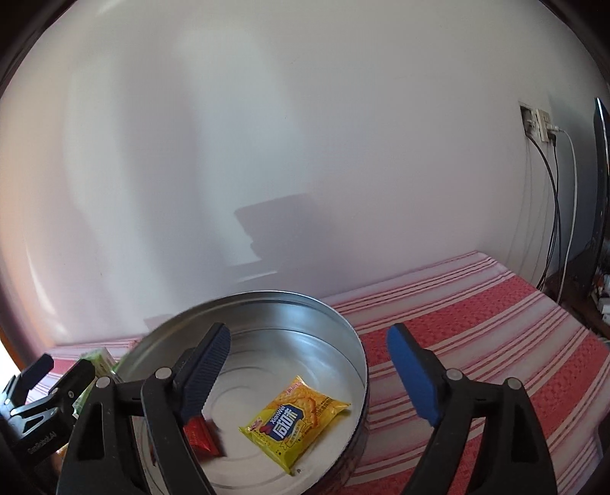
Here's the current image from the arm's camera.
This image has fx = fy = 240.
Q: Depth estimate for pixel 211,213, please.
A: About 0.282 m.
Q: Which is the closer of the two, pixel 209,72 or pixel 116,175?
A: Pixel 209,72.
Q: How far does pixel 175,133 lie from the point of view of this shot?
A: About 0.231 m.
